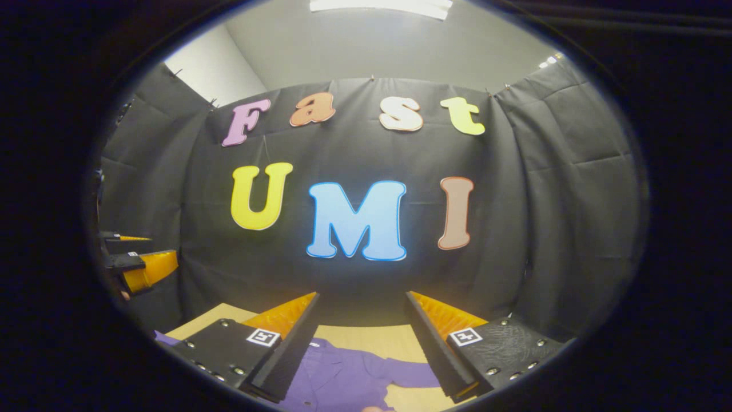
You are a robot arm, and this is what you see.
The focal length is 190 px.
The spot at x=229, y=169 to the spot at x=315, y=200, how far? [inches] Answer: 19 inches
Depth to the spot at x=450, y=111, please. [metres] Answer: 0.79 metres
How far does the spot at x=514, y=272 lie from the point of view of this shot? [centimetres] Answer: 61 centimetres
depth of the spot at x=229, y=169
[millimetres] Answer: 668 millimetres
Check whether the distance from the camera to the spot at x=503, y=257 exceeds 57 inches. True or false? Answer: false
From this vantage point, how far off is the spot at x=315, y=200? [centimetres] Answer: 67 centimetres
